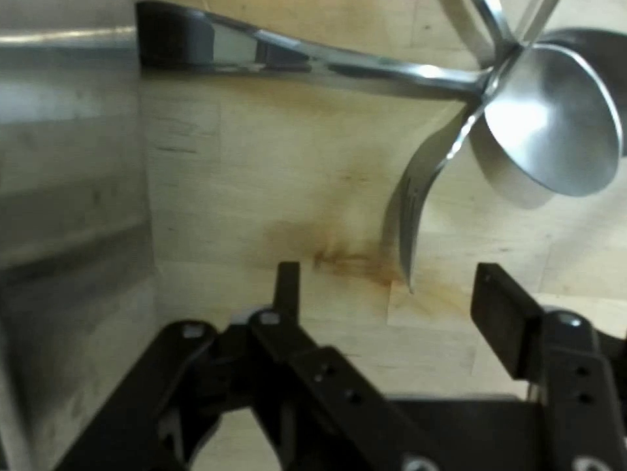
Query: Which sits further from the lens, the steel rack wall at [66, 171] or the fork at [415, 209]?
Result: fork
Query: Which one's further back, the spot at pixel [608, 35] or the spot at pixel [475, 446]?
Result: spot at pixel [608, 35]
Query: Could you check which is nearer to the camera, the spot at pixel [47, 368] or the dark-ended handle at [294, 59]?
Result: spot at pixel [47, 368]
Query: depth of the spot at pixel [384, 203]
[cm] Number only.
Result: 19.4
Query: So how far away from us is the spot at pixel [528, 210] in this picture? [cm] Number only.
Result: 19.1
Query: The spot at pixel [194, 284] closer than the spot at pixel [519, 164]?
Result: no
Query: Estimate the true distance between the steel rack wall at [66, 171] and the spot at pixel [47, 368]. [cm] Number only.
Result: 4.0
